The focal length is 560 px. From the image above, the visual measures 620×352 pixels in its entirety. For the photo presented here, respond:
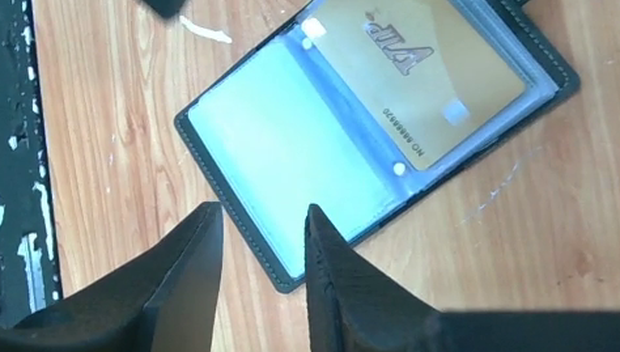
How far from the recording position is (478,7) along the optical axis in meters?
0.23

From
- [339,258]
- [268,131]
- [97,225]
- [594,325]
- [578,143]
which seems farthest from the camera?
[97,225]

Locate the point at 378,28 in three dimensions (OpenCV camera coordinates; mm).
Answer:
(29, -63, 239)

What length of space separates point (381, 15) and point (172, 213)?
144 millimetres

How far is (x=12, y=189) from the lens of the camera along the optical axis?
0.32 m

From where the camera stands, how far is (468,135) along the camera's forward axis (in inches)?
9.04

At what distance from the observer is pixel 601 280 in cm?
22.8

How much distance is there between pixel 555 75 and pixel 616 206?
0.06 metres

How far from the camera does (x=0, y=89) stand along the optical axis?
32.6cm

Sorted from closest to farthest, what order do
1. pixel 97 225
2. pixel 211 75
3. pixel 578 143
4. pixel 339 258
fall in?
pixel 339 258 → pixel 578 143 → pixel 211 75 → pixel 97 225

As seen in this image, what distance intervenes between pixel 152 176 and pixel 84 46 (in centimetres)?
8.6

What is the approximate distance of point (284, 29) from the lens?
10.40 inches

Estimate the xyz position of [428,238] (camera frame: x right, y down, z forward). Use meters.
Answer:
(0.051, 0.027, 0.249)

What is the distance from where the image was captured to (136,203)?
295 millimetres

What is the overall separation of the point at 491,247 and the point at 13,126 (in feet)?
0.89

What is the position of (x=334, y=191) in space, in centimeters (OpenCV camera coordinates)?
(1.0, 0.7, 24.9)

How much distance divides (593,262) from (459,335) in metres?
0.22

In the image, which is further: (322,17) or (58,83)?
(58,83)

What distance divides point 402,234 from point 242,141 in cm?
8.3

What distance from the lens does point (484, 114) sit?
0.745 ft

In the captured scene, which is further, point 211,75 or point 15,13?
point 15,13

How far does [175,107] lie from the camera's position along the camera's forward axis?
0.29 meters

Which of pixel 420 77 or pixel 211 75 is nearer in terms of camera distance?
pixel 420 77
